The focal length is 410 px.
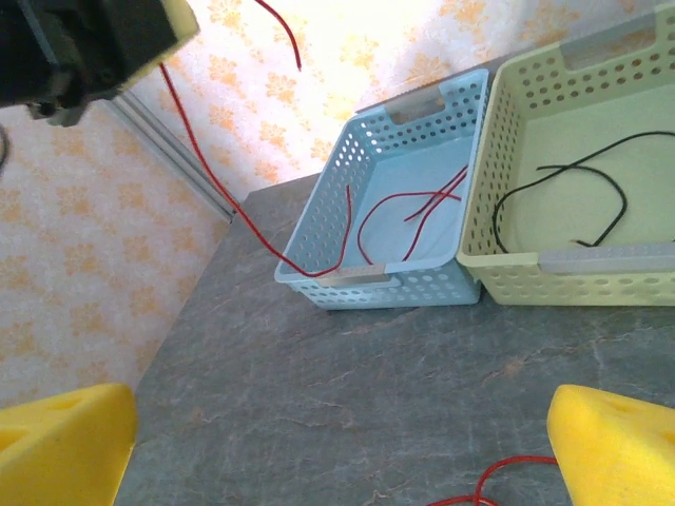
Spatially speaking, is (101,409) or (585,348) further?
(585,348)

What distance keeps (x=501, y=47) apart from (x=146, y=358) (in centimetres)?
71.7

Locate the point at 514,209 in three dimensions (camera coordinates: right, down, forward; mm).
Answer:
(180, -42, 430)

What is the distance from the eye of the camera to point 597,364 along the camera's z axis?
0.30 m

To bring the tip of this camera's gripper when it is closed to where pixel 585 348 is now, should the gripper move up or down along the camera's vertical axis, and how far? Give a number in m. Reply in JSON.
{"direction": "down", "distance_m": 0.041}

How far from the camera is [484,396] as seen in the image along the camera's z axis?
333 millimetres

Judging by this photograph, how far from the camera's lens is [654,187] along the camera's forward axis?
36.1 cm

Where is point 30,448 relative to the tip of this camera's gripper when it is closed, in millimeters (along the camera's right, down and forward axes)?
(-49, -4, -29)

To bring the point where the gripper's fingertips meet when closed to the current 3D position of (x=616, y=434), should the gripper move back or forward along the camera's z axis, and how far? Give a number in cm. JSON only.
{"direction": "back", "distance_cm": 2.1}

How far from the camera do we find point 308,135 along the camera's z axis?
67.6 centimetres

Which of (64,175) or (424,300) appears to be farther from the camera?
(64,175)

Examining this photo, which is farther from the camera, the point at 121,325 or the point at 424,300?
the point at 121,325

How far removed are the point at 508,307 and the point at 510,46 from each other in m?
0.31

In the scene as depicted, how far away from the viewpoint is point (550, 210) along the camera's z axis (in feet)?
1.33

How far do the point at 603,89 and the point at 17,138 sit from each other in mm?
777

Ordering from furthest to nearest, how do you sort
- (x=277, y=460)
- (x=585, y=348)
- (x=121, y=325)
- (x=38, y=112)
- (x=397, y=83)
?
(x=121, y=325)
(x=397, y=83)
(x=277, y=460)
(x=585, y=348)
(x=38, y=112)

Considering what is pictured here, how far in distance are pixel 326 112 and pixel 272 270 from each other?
0.25 metres

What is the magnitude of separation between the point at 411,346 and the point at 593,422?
32.9cm

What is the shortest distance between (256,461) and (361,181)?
0.38m

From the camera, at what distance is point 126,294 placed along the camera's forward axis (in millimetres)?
698

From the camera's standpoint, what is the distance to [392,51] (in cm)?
52.0

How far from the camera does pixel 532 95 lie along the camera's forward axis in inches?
19.00

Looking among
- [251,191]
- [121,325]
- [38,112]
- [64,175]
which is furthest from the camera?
[251,191]

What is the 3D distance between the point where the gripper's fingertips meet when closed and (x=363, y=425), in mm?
310

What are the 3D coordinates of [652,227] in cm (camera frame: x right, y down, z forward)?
(25.9, -1.9, 34.0)

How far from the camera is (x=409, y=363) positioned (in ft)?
1.28

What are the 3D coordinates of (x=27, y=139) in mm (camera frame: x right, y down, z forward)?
(-467, -164, 608)
